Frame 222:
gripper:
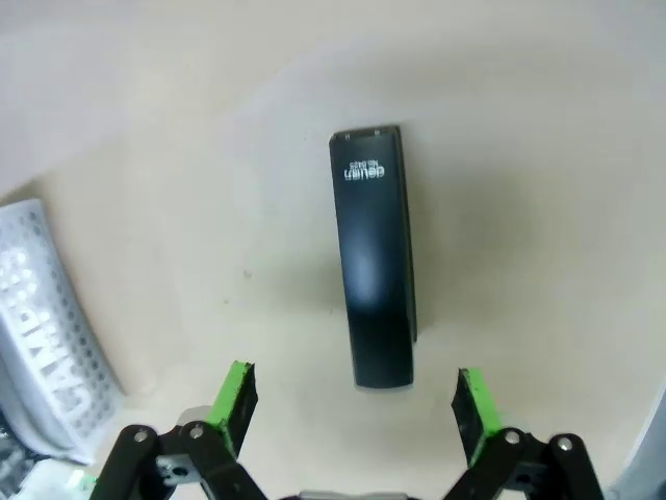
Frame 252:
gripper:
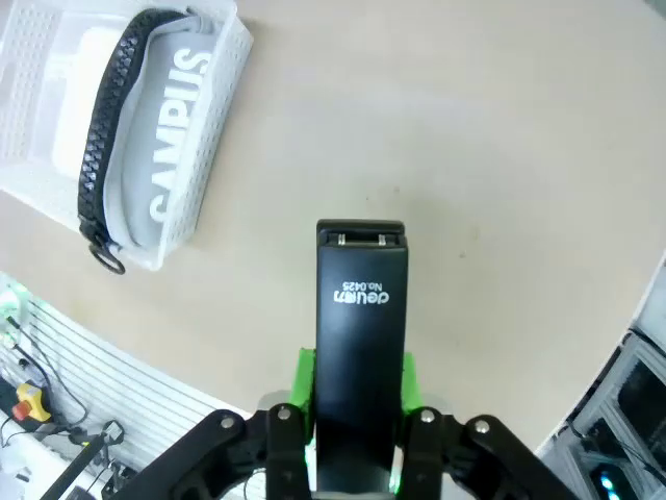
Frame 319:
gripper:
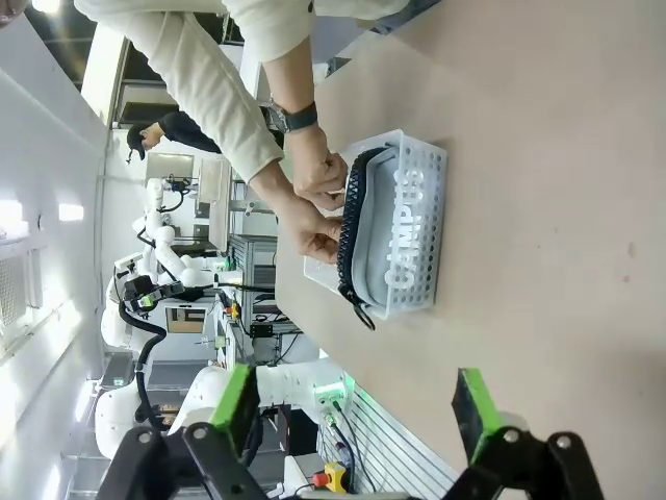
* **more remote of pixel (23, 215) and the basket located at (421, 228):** Pixel (23, 215)
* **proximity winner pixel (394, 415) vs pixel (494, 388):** Pixel (494, 388)
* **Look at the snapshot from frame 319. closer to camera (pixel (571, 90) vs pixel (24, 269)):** Pixel (571, 90)
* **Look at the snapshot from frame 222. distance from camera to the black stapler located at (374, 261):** 151mm
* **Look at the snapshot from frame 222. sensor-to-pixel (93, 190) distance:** 217mm
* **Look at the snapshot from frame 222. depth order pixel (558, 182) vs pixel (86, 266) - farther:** Pixel (86, 266)
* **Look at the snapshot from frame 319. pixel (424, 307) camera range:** 445mm
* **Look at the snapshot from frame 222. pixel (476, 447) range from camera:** 100mm
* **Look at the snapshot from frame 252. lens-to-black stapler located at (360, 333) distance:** 106mm
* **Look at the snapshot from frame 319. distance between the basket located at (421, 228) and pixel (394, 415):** 282mm
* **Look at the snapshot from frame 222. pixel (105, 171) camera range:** 210mm
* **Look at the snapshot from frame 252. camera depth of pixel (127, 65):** 211mm
